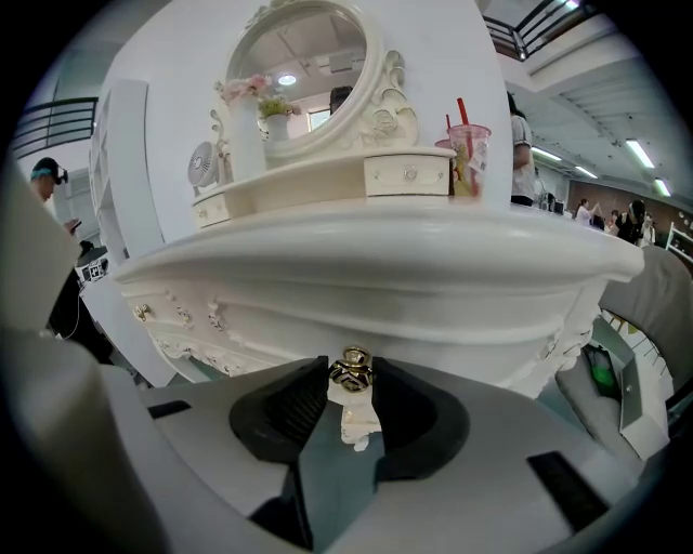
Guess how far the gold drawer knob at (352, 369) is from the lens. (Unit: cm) 9.9 cm
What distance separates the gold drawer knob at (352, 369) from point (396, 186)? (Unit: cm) 32.0 cm
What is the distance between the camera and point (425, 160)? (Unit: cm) 25.5 cm
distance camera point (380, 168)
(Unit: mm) 282 mm
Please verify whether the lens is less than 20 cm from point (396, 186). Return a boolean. False
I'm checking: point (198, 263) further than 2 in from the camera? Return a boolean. True
